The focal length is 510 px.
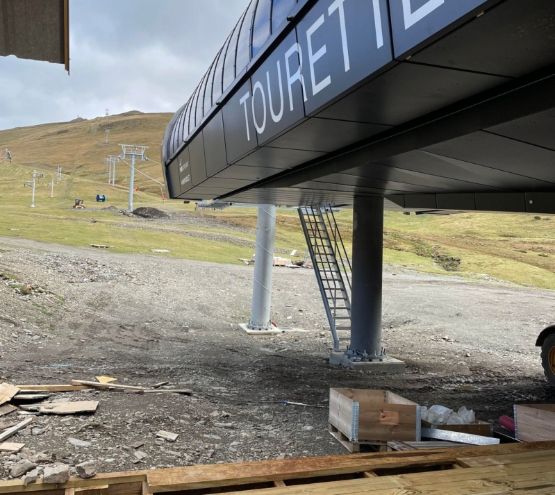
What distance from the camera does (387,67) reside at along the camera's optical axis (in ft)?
13.3

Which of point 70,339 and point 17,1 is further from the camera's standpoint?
point 70,339

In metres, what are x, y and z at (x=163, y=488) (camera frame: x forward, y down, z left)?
(3.58, 1.69, 0.80)

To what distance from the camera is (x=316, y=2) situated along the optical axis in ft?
16.2

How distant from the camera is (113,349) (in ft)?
46.4

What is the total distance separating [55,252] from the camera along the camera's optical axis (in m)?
29.9

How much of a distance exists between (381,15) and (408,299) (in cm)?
2651

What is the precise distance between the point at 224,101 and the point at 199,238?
4092cm

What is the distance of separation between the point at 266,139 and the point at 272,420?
459 cm

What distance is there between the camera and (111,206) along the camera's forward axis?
72750mm

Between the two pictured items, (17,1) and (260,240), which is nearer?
(17,1)

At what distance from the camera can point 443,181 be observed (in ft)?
31.3

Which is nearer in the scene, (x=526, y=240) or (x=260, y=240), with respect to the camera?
(x=260, y=240)

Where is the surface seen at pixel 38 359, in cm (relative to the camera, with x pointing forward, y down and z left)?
(1195, 264, 560)

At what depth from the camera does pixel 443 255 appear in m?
63.3

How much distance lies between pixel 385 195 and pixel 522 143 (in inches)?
310

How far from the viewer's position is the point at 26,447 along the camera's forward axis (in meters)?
6.34

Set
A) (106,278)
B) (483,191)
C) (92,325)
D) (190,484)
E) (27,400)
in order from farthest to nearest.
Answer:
1. (106,278)
2. (92,325)
3. (483,191)
4. (27,400)
5. (190,484)

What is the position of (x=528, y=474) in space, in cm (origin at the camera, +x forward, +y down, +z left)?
(417, 186, -205)

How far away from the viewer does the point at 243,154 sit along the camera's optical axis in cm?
824

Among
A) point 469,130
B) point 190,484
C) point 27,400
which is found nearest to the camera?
point 190,484

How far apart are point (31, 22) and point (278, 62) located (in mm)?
3429

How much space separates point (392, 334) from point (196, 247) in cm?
2599
